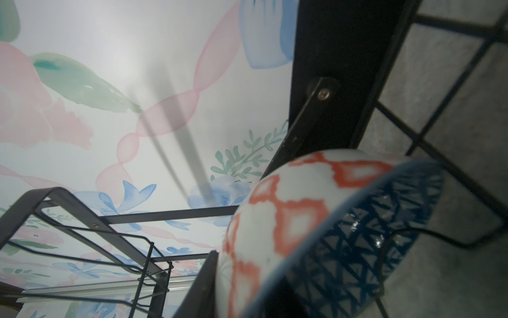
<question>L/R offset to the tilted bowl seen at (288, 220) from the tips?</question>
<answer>right: 0.7 in</answer>
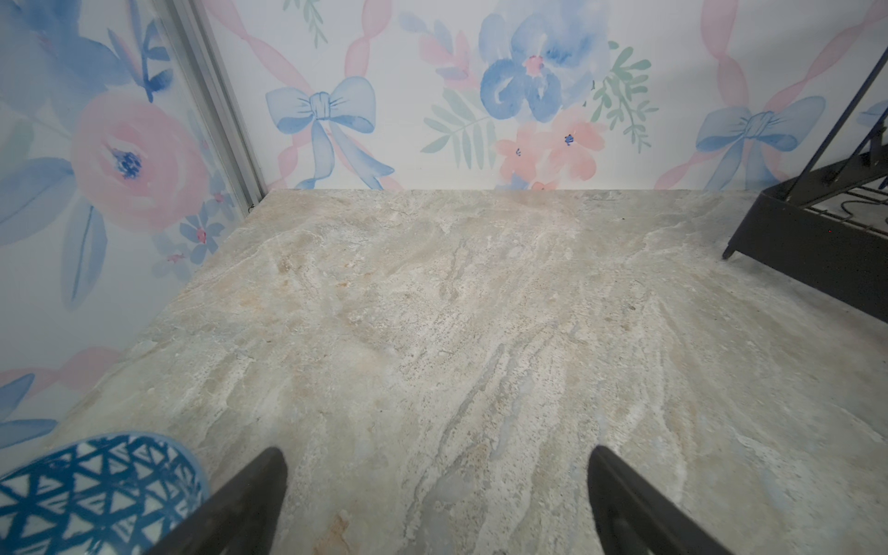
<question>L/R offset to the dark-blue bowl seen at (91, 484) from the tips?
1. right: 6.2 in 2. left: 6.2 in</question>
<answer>2.</answer>
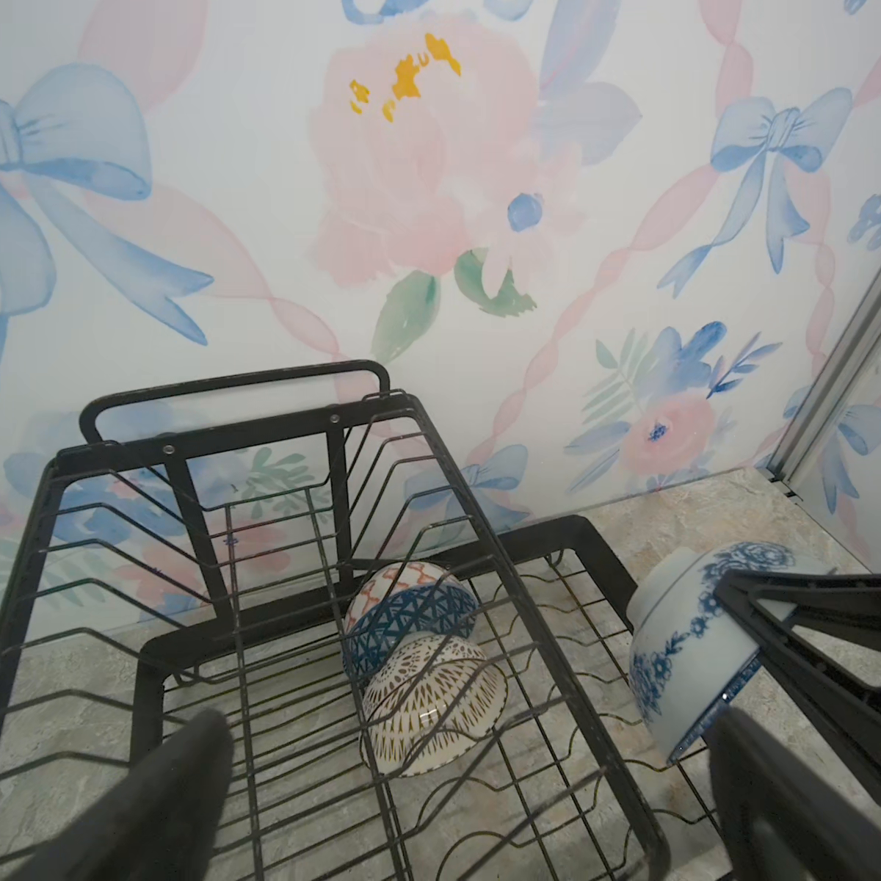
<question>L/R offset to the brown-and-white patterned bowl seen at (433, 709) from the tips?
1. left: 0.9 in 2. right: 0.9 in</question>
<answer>1.</answer>
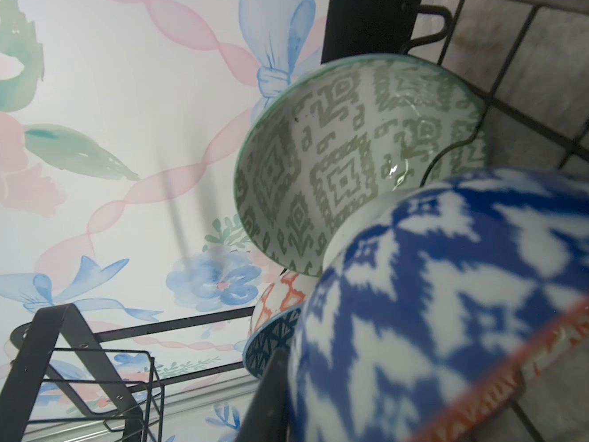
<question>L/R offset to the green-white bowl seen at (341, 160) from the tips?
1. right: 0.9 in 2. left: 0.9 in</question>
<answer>1.</answer>
